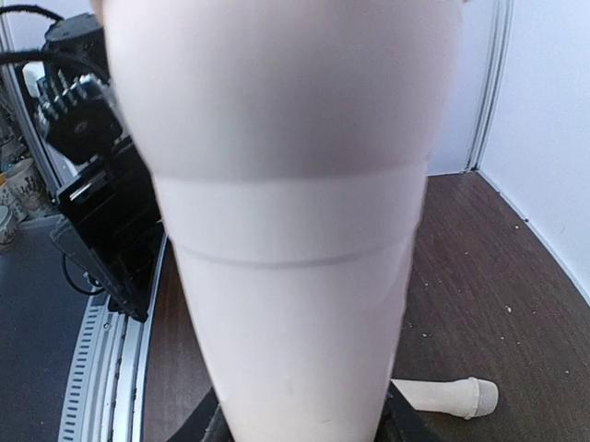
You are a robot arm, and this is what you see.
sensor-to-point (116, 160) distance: 169 mm
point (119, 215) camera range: 197 mm
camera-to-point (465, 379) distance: 288 mm
